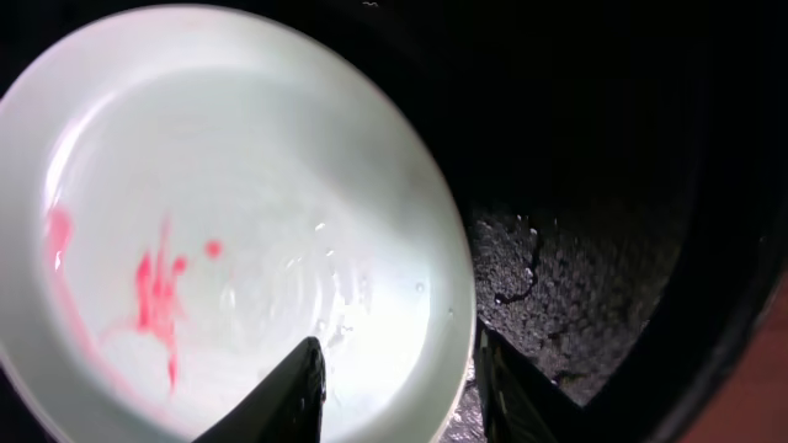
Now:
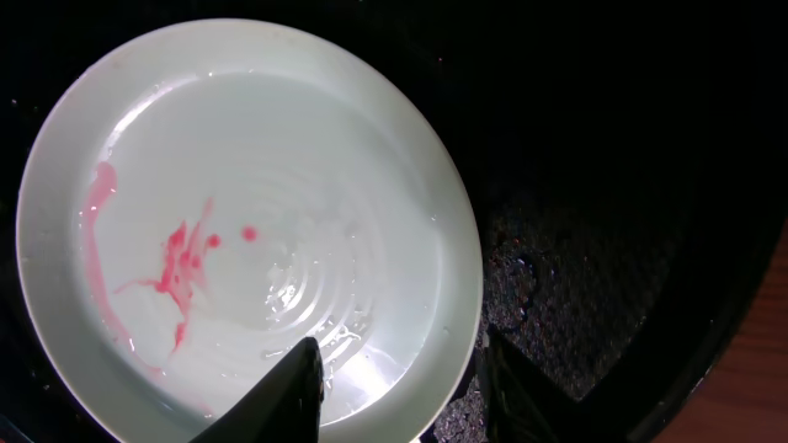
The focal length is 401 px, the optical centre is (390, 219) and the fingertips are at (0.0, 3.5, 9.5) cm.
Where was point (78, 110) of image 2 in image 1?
[4, 155]
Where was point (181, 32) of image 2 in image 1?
[82, 42]
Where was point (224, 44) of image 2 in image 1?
[139, 43]
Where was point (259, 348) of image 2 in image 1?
[255, 368]
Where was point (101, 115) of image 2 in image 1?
[31, 154]
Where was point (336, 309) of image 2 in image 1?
[324, 310]
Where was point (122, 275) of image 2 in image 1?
[102, 322]
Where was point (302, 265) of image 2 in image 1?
[276, 271]
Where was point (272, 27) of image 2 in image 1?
[186, 12]
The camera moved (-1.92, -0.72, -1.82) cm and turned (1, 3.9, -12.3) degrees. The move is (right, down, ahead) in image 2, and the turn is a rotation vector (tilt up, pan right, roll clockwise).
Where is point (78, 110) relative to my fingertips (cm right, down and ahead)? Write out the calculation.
Same point in image 1: (4, 155)
Lens distortion: small
Without the rotation = (4, 155) rotated by (-1, -3.9, 12.3) degrees = (-26, 69)
Disparity in x = -26 - 78 = -104 px
Pixels from centre = -26 - 390 = -416 px
Depth = (focal length × move right - pixels from centre × move ahead) / disparity = (401 × (-1.92) - (-416) × (-1.82)) / (-104) = (-769.92 - 757.12) / (-104) = -1527.04 / (-104) = 14.7 cm
Right of the camera ≈ -11.6 cm
Down from the camera ≈ -4.1 cm
From the fingertips = (right, down, depth) - fingertips = (-11.6, -4.1, 14.7) - (0.0, 3.5, 9.5) = (-11.6, -7.6, 5.2) cm
Between the fingers? no
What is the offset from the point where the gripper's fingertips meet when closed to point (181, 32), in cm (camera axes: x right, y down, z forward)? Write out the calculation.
Same point in image 1: (82, 42)
Lens distortion: small
Without the rotation = (82, 42) rotated by (-1, -3.9, 12.3) degrees = (87, -26)
Disparity in x = 87 - 181 = -94 px
Pixels from centre = 87 - 390 = -303 px
Depth = (focal length × move right - pixels from centre × move ahead) / disparity = (401 × (-1.92) - (-303) × (-1.82)) / (-94) = (-769.92 - 551.46) / (-94) = -1321.38 / (-94) = 14.1 cm
Right of the camera = (x - centre x) × depth / focal length = (181 - 390) × 14.1 / 401 = -7.3 cm
Down from the camera = (y - centre y) × depth / focal length = (32 - 219) × 14.1 / 401 = -6.6 cm
From the fingertips = (right, down, depth) - fingertips = (-7.3, -6.6, 14.1) - (0.0, 3.5, 9.5) = (-7.3, -10.1, 4.6) cm
Between the fingers? no
